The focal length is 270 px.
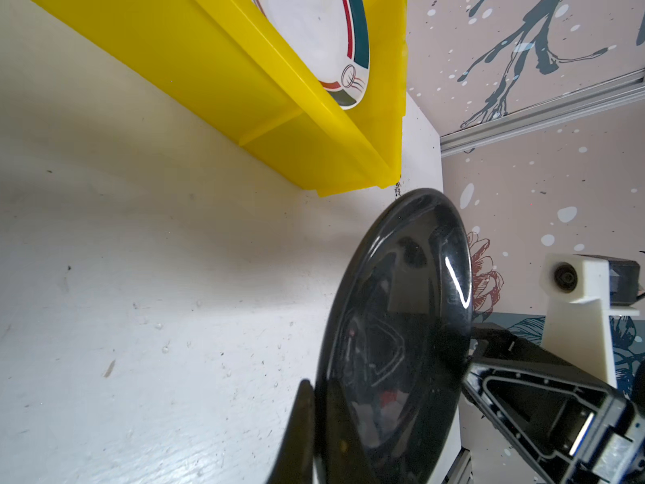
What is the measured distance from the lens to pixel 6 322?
0.119 metres

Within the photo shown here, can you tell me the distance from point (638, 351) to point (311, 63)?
28.31 inches

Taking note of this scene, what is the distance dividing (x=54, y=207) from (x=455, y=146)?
0.825 metres

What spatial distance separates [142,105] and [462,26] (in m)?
0.517

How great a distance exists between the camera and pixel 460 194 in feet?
2.416

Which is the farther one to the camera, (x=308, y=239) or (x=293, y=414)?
(x=308, y=239)

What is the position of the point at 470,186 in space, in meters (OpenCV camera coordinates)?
(0.390, -0.138, 0.724)

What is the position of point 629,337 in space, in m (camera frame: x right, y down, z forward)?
(0.564, 0.163, 0.512)

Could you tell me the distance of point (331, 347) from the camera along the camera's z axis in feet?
0.291

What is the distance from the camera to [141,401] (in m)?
0.156

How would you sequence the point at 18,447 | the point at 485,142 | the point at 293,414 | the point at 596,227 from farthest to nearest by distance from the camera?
the point at 485,142, the point at 596,227, the point at 18,447, the point at 293,414

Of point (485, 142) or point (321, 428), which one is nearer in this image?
point (321, 428)

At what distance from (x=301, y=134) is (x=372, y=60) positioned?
165mm

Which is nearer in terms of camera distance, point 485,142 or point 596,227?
point 596,227

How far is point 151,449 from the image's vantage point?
0.158 m

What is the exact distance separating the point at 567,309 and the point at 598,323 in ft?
0.063

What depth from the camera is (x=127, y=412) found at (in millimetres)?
151

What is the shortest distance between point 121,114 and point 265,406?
220 millimetres

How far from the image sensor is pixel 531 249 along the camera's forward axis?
622 millimetres

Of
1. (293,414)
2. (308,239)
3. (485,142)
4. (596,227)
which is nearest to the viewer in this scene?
(293,414)

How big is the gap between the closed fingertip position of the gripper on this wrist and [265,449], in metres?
0.170

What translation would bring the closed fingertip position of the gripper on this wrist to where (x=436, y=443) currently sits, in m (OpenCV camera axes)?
(0.072, 0.066, 0.075)

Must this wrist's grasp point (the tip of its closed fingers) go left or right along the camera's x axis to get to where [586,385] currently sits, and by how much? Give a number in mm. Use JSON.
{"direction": "right", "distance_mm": 159}

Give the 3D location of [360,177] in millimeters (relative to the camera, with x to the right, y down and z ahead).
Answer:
(32, -51, 229)

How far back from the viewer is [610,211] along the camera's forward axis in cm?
54.7

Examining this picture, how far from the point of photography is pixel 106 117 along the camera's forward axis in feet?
0.505

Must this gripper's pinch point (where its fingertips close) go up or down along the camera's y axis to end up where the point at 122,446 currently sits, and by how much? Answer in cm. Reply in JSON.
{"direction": "down", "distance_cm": 5.4}
